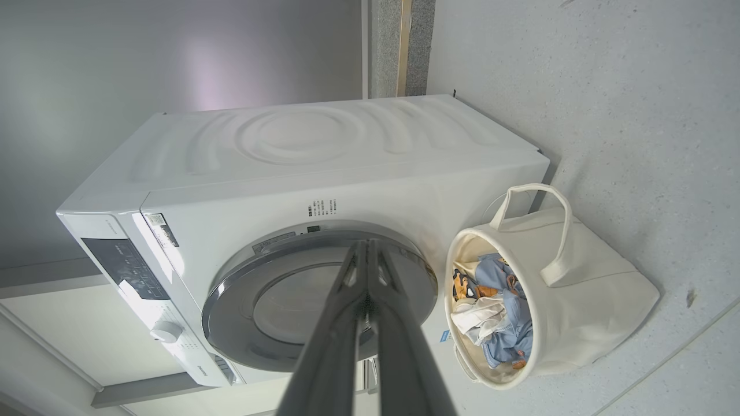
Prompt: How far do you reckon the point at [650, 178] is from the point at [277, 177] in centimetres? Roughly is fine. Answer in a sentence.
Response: My estimate is 55 cm.

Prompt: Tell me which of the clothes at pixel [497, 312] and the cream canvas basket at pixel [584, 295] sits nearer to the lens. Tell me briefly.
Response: Going with the cream canvas basket.

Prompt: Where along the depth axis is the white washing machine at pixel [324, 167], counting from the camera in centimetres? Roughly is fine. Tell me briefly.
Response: Depth: 48 cm.

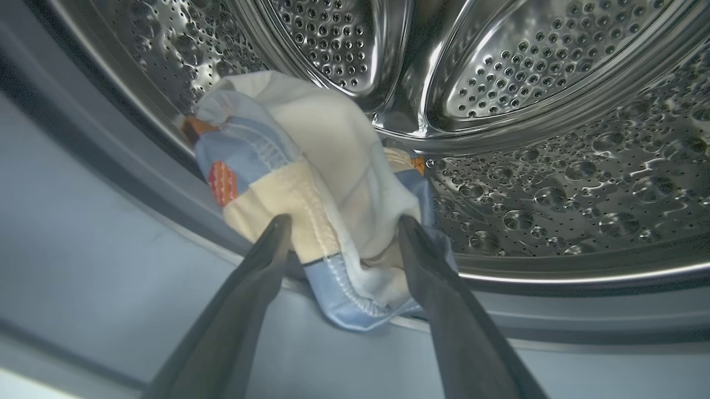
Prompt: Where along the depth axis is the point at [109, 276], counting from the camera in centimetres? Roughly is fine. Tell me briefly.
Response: Depth: 11 cm.

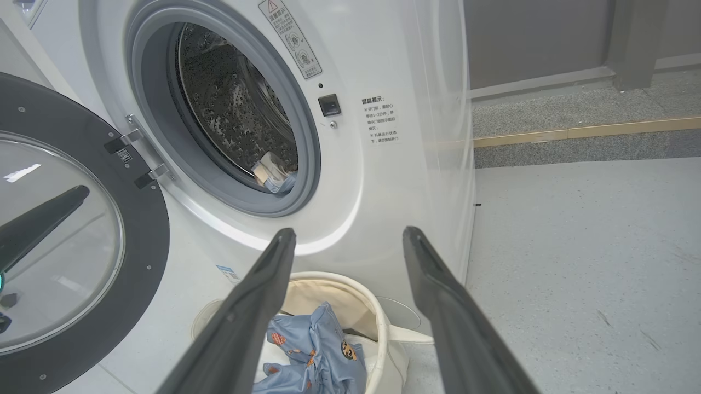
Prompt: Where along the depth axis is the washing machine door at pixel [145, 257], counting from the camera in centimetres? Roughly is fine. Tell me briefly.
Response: Depth: 49 cm.

